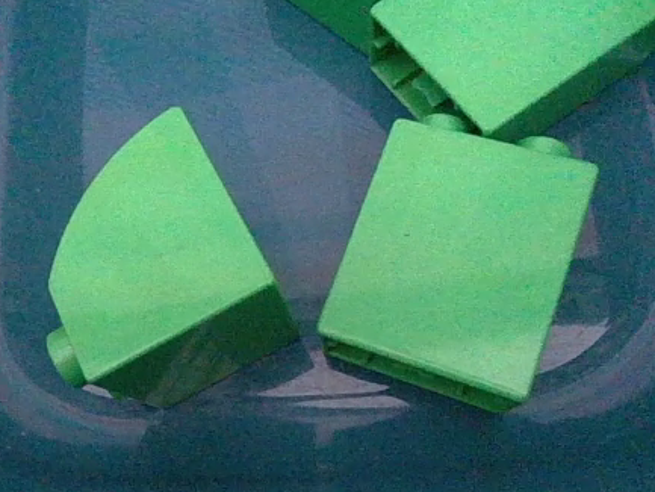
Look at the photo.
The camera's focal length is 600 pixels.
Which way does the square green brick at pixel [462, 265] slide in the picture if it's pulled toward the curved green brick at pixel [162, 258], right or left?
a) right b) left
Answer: b) left
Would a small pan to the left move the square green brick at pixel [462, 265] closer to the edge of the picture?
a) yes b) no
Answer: a) yes
